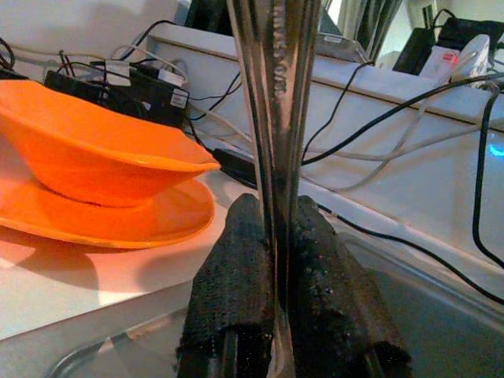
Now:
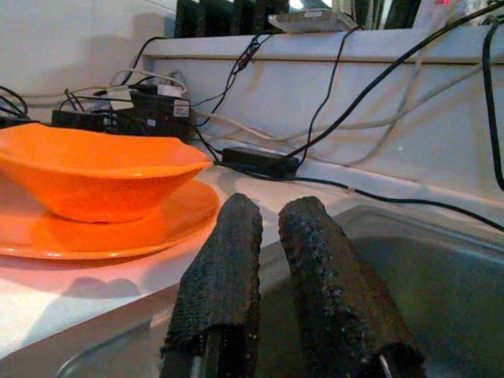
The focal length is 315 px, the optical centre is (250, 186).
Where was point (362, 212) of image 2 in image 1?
[344, 239]
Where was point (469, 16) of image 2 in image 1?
[473, 79]
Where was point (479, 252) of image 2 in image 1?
[446, 298]
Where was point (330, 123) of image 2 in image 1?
[327, 146]
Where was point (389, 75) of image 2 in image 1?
[393, 115]
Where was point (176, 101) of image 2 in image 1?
[175, 90]
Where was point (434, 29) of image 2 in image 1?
[441, 83]
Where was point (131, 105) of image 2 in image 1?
[129, 84]
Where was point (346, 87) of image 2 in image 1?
[349, 116]
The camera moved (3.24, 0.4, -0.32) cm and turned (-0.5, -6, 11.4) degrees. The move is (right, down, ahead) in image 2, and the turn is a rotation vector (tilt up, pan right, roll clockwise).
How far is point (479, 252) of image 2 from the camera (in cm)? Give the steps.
In image 1: (446, 298)
Lens distortion: small
Corrected for the turn = (446, 298) rotated by (0.5, 6, -11.4) degrees = (514, 256)
Parallax in x = 514 - 479 = 35 px
Pixels from centre = 514 - 250 = 264 px
Depth = (focal length * move right - pixels from centre * move ahead) / parallax = (315 * 3.24 - 264 * (-0.32)) / 35 = (1020.6 - (-84.48)) / 35 = 1105.08 / 35 = 31.6 cm
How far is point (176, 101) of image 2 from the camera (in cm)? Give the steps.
In image 1: (175, 90)
Lens distortion: small
Corrected for the turn = (175, 90) rotated by (0.5, 6, -11.4) degrees = (192, 102)
Parallax in x = 192 - 176 = 16 px
Pixels from centre = 192 - 250 = -58 px
Depth = (focal length * move right - pixels from centre * move ahead) / parallax = (315 * 3.24 - (-58) * (-0.32)) / 16 = (1020.6 - 18.56) / 16 = 1002.04 / 16 = 62.6 cm
